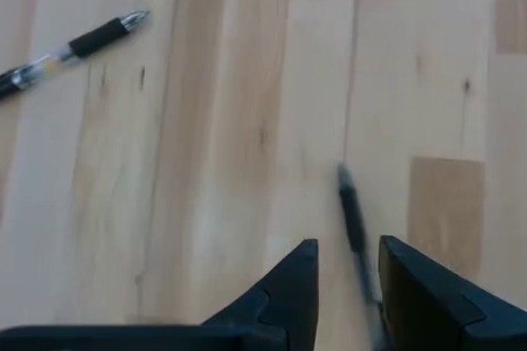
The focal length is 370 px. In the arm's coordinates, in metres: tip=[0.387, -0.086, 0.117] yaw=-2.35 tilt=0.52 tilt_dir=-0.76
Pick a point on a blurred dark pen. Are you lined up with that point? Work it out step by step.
Blurred dark pen: at (357, 248)
Where the gripper would land: (333, 252)
Offset right in the picture: about 0.016 m
Offset up in the picture: about 0.003 m
Picture right, in the arm's axes = (cos(yaw), sin(yaw)) = (cos(-2.35), sin(-2.35)) = (-0.703, -0.711)
Picture up, in the arm's axes = (-sin(yaw), cos(yaw)) = (0.711, -0.703)
Move = offset right * picture right + offset up * picture up = 0.016 * (-0.703, -0.711) + 0.003 * (0.711, -0.703) = (-0.009, -0.013) m
Goal = tip + move = (0.387, -0.086) + (-0.009, -0.013) = (0.378, -0.099) m
Length of the move = sqrt((-0.009)^2 + (-0.013)^2) = 0.016 m
Lined up (within 0.02 m)? 0.016 < 0.02, so yes
